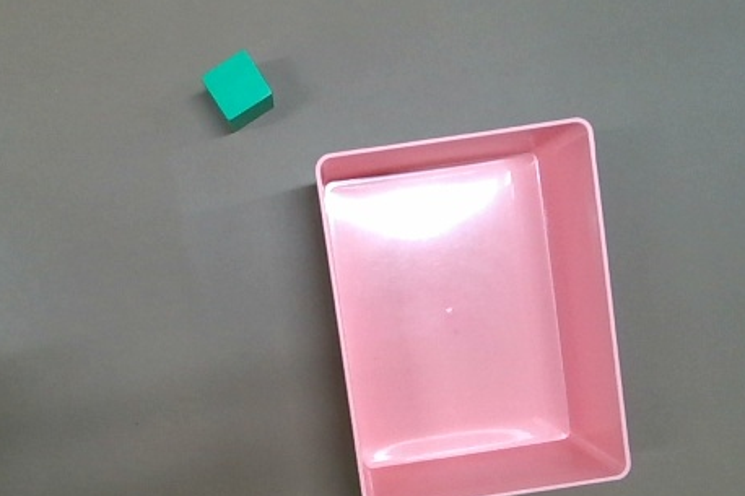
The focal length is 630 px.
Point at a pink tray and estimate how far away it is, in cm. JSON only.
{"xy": [467, 251], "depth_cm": 64.4}
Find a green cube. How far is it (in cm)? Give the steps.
Location: (236, 85)
Edges: (217, 103), (263, 75)
Size in pixels = sqrt((263 - 217)**2 + (103 - 75)**2) = 54 px
Physical size ~ 5.0 cm
Distance from the camera = focal length * physical size / size in pixels = 630 * 5.0 / 54 = 58.3 cm
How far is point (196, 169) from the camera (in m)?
0.639
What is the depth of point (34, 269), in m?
0.646
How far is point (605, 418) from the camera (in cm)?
59.1
